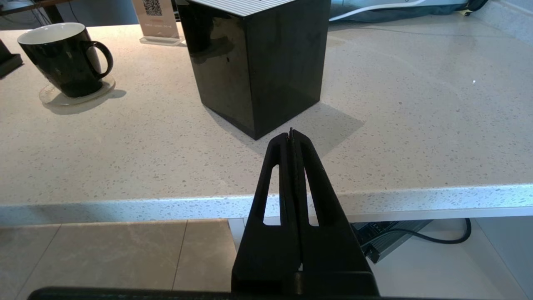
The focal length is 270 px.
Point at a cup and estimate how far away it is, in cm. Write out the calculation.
Pixel: (63, 56)
Edge pixels: (45, 77), (87, 35)
Apparent size = √((87 - 45)² + (77 - 35)²) = 59 px
Physical size ≈ 9.2 cm
Distance from the camera = focal length × physical size / apparent size = 270 × 9.2 / 59 = 42.1 cm
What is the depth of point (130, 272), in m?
1.085
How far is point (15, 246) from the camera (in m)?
1.185
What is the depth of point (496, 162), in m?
0.305
